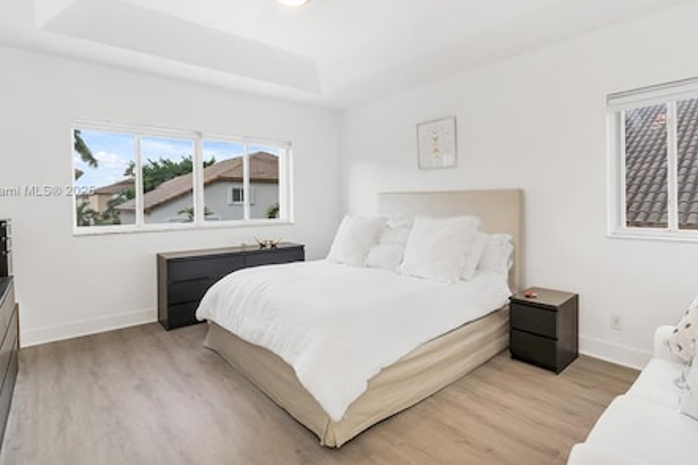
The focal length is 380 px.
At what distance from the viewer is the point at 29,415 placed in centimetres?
258

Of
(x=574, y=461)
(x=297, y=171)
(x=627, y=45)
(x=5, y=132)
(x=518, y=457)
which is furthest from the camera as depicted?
(x=297, y=171)

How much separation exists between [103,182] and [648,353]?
4901 millimetres

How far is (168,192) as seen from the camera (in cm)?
435

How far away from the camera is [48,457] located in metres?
2.19

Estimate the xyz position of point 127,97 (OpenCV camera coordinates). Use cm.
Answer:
(-212, -135, 388)

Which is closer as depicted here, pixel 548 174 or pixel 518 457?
pixel 518 457

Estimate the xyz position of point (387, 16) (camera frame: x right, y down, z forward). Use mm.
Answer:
(333, -1790, 2913)

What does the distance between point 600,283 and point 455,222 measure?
1191mm

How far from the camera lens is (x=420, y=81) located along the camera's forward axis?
3.85m

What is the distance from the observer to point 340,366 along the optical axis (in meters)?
2.00

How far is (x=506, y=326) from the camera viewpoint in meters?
3.00

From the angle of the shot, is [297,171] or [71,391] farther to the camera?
[297,171]

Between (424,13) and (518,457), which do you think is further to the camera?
(424,13)

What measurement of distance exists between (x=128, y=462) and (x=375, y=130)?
12.5 ft

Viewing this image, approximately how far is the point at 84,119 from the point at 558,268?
4426 millimetres

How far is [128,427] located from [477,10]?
344cm

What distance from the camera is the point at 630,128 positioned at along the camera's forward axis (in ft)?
8.24

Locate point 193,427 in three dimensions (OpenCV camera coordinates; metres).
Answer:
(-0.82, 1.04, 2.35)

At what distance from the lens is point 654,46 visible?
2214 mm

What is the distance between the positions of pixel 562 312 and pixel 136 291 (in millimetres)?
3901

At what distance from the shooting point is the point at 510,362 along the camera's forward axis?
2800mm

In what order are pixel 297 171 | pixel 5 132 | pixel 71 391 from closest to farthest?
pixel 71 391 → pixel 5 132 → pixel 297 171
